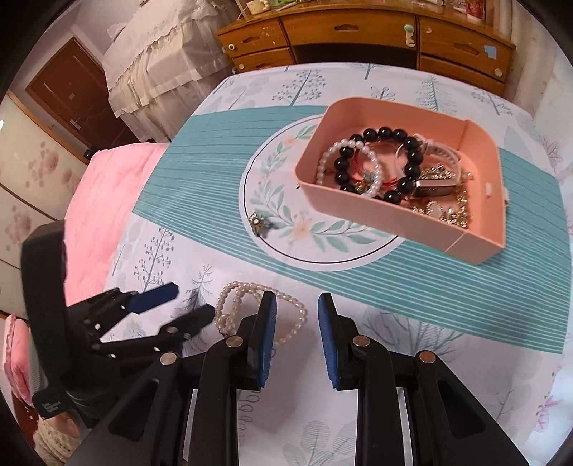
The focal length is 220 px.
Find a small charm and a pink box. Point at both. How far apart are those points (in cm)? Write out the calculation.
Small charm: at (259, 224), depth ≈ 21.4 cm
Pink box: at (351, 115), depth ≈ 21.1 cm
Gap across the image ≈ 15.9 cm
Depth gap = 21.4 − 21.1 = 0.3 cm
Distance = √(gap across the image² + depth gap²) = √(15.9² + 0.3²) = 15.9 cm
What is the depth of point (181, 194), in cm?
28.1
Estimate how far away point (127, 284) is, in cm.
26.4
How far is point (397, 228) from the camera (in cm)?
16.5
